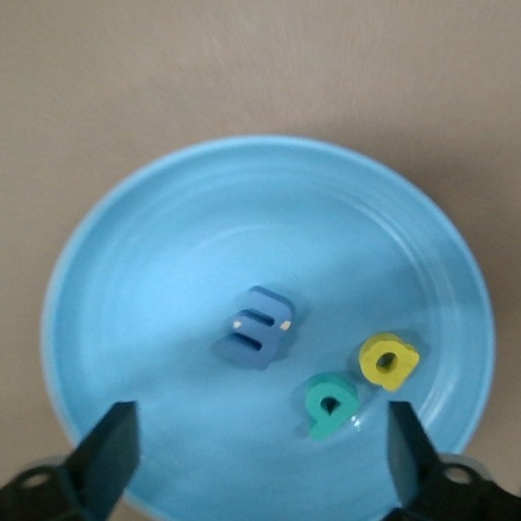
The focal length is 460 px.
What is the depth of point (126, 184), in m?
0.185
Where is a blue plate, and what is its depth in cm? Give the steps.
Position in the image: (267, 176)
Opposite edges: (42, 328), (494, 328)
Size in pixels = 494 - 42 = 452 px
Actual size ≈ 19.5 cm
Depth = focal length * actual size / size in pixels = 460 * 19.5 / 452 = 19.8 cm
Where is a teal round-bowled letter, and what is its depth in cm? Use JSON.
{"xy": [331, 403], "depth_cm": 22.7}
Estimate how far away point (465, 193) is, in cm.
21.2
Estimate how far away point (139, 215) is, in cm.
20.1
